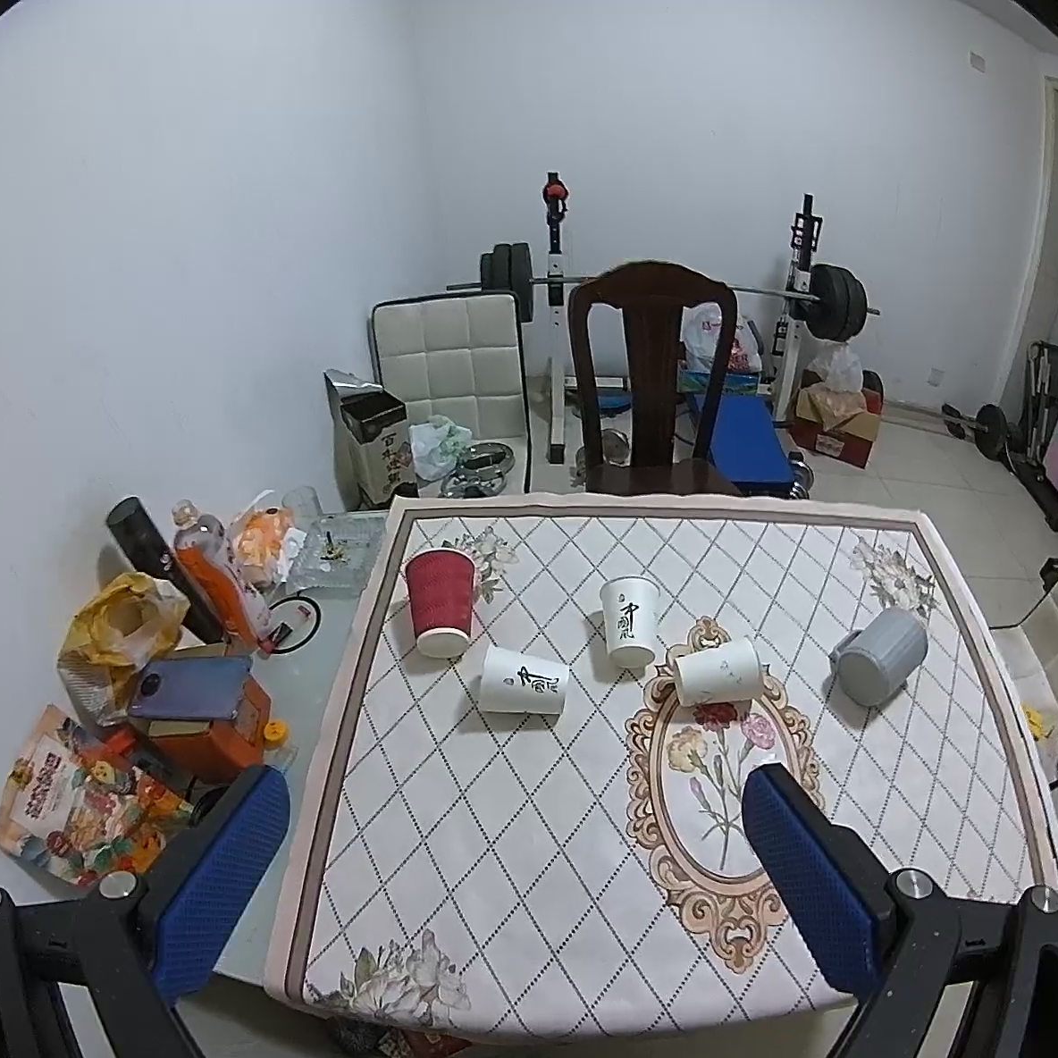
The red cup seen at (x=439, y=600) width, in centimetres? 8.1 centimetres
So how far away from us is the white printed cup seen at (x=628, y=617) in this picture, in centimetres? 60.2 centimetres
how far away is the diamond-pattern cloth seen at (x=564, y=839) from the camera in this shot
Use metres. 0.502 metres
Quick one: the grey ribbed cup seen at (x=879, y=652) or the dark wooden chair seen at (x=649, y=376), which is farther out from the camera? The dark wooden chair
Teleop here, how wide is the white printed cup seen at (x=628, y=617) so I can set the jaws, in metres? 0.062 metres
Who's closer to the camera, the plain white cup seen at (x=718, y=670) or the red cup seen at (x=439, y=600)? The plain white cup
